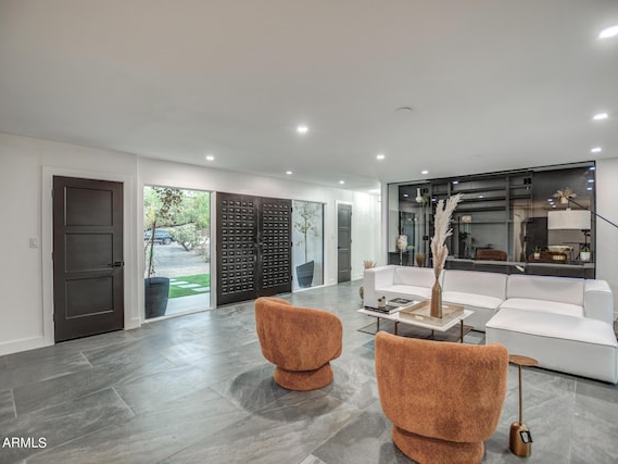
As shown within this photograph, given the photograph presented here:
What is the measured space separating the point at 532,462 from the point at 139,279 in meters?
4.87

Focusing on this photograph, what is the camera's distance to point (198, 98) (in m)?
2.73

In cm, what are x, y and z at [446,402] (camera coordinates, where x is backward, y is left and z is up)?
(-167, -74, -91)

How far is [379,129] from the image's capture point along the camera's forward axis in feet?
11.4

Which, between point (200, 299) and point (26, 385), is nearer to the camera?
point (26, 385)

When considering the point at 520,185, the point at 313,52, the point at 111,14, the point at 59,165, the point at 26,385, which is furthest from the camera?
the point at 520,185

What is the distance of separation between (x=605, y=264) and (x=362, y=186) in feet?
15.7

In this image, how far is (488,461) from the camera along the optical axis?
185 cm

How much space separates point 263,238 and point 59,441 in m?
4.53

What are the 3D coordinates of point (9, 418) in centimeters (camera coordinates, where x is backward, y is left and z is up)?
(-241, 224, -140)

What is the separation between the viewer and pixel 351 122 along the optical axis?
323 centimetres

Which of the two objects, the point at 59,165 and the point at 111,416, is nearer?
the point at 111,416

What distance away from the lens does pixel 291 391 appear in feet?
8.82

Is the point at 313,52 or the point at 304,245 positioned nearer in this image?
the point at 313,52

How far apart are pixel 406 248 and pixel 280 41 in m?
6.04

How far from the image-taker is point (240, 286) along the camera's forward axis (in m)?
6.08

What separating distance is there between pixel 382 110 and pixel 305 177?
3787mm

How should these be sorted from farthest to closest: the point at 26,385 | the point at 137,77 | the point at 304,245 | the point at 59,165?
the point at 304,245 → the point at 59,165 → the point at 26,385 → the point at 137,77

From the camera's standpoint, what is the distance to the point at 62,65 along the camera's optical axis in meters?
2.20

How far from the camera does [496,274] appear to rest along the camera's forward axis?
15.4 ft

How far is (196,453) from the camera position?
1977mm

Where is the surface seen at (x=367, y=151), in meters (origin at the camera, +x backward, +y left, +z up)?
(-4.42, -0.83, 1.13)

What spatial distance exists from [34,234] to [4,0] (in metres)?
3.12
